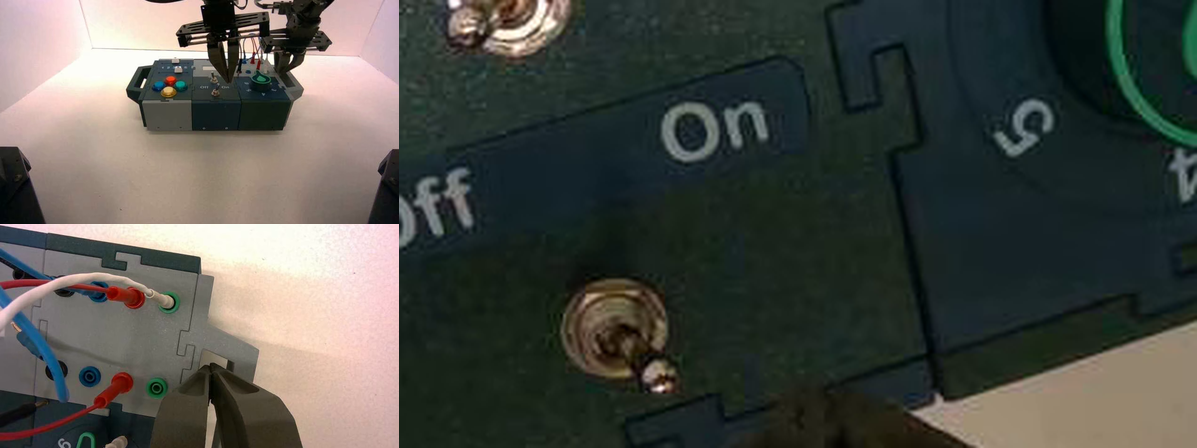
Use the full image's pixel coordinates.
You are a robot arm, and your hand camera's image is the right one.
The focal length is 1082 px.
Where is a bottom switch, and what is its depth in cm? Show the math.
Location: (619, 337)
Edges: (561, 337), (668, 337)
Size in pixels = 668 - 561 = 107 px
Real size ≈ 1.7 cm
Distance from the camera = focal length · real size / size in pixels = 1082 · 1.7 / 107 = 17.2 cm
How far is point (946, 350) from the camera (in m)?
0.185
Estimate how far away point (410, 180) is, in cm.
15.7
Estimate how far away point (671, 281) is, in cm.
17.1
